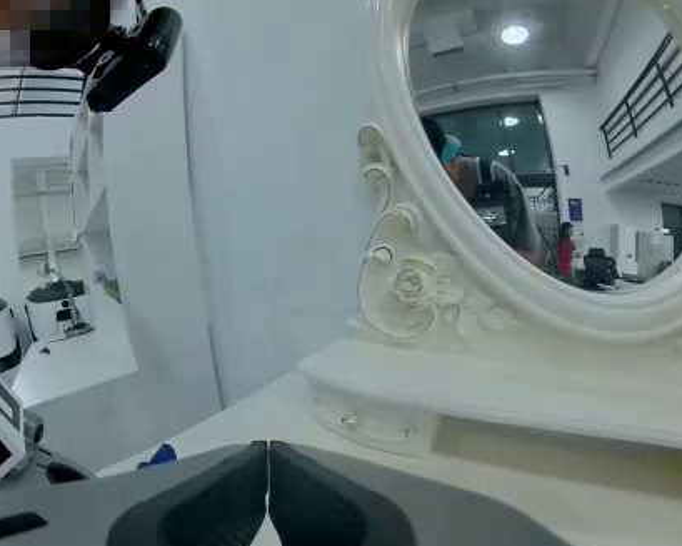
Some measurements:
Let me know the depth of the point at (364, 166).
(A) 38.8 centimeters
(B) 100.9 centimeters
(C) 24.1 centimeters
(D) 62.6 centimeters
A
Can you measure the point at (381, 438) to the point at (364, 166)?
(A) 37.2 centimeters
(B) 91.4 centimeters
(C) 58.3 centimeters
A
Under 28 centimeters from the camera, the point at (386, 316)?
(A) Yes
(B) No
B
